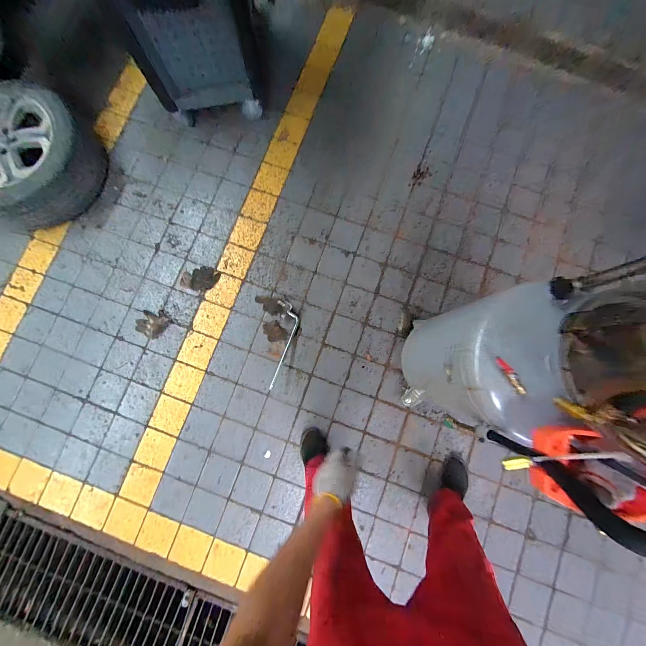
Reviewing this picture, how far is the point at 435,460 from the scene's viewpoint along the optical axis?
3.934 feet

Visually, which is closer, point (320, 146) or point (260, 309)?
point (260, 309)

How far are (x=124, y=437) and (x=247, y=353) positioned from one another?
26.70 inches

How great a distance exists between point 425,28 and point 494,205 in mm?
1215

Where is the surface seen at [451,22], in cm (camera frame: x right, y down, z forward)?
(74.9, -174.9, 158.4)

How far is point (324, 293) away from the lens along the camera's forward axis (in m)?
1.302

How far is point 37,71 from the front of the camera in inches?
59.44

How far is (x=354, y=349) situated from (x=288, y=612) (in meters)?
0.951

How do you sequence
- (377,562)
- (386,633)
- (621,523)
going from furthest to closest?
(377,562) > (386,633) > (621,523)

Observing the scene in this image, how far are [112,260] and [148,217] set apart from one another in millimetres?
275

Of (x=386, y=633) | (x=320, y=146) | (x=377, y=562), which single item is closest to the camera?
(x=386, y=633)

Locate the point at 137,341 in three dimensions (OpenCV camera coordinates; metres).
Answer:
(-0.881, 0.087, 1.294)

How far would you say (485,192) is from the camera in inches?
54.68

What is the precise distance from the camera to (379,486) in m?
1.193

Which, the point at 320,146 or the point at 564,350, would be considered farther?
the point at 320,146

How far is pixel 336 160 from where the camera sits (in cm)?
139.5

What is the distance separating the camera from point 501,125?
1.417 meters

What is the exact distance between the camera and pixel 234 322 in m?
1.300

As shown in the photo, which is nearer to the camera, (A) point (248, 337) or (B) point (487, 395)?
(B) point (487, 395)

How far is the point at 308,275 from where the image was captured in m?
1.327

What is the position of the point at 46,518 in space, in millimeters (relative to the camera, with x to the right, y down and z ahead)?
(-1231, 871, 1210)

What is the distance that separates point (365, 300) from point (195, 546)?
51.61 inches

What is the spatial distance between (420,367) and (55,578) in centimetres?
186.2
